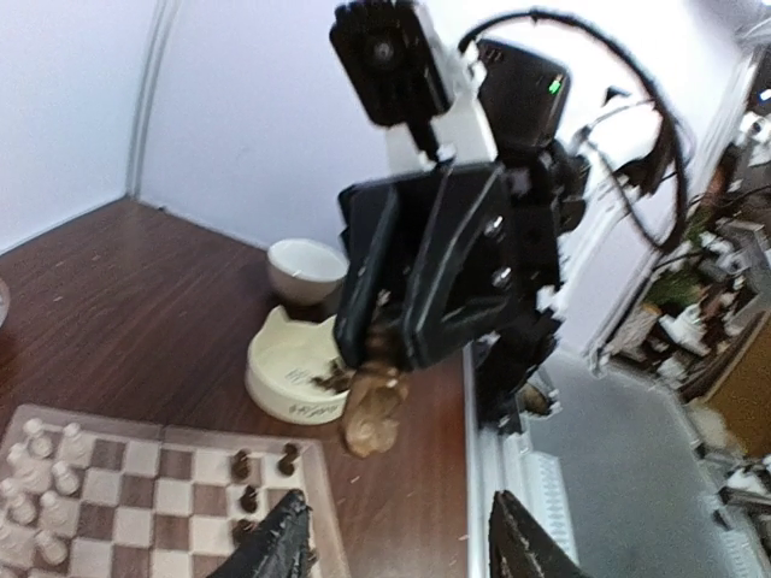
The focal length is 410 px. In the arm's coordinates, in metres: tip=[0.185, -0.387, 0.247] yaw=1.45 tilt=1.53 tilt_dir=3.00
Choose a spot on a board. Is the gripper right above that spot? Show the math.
Board: at (153, 508)
Going straight down, the gripper lands: below the picture
Gap right in the picture ~ -0.122 m
Gap up in the picture ~ 0.081 m
Picture right, in the arm's axes = (cos(yaw), sin(yaw)) = (cos(1.45), sin(1.45)) = (0.121, 0.993)
Picture up, in the arm's axes = (-sin(yaw), cos(yaw)) = (-0.993, 0.121)
Move = gap right * picture right + gap up * picture up = -0.122 * (0.121, 0.993) + 0.081 * (-0.993, 0.121) = (-0.095, -0.111) m
Goal = tip + move = (0.185, -0.387) + (-0.095, -0.111) = (0.090, -0.498) m
Length of the move = sqrt((-0.095)**2 + (-0.111)**2) = 0.146 m
Lined up (within 0.02 m)? 0.146 >= 0.02, so no
